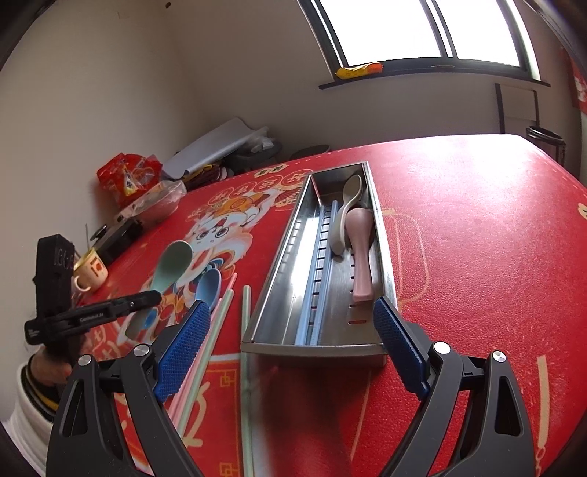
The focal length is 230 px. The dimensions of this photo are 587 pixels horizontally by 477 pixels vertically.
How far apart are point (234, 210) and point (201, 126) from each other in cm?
114.9

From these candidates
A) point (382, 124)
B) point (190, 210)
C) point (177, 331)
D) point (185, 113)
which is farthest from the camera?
point (185, 113)

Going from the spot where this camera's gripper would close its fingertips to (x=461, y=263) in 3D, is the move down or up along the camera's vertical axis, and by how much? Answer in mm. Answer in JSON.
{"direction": "up", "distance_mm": 20}

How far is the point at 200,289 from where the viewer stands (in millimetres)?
244

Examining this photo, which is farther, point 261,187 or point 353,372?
point 261,187

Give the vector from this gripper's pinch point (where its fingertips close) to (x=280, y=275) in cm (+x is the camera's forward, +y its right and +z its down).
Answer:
(5.7, -0.8, -1.1)

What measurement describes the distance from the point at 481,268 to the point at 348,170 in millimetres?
232

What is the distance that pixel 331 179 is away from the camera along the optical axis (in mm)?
334

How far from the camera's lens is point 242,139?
3.463 ft

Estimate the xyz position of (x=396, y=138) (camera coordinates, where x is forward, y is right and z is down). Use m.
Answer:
(1.036, 0.581, -0.577)

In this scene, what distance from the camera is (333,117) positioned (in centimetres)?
108.5

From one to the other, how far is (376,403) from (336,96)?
127.3 centimetres

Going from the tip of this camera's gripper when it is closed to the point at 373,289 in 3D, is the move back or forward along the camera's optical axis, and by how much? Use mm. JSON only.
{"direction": "forward", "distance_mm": 40}

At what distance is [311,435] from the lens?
0.343ft

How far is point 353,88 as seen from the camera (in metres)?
0.947

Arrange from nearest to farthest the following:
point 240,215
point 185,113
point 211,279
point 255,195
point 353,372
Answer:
1. point 353,372
2. point 211,279
3. point 240,215
4. point 255,195
5. point 185,113

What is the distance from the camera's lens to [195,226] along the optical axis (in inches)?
18.03

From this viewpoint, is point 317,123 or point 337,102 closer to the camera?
point 337,102

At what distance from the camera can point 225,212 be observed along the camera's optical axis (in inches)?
18.01

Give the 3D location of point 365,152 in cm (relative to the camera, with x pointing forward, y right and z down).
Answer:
(46.0, 17.2, -20.7)

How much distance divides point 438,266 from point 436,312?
0.049m

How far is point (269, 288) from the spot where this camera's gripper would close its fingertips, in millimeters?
44

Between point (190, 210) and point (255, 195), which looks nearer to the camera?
point (255, 195)

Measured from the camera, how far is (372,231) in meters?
0.227

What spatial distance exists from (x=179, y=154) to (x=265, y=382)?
3.897 feet

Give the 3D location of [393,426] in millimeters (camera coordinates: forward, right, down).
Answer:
(91, 62, 108)

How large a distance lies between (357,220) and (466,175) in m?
0.216
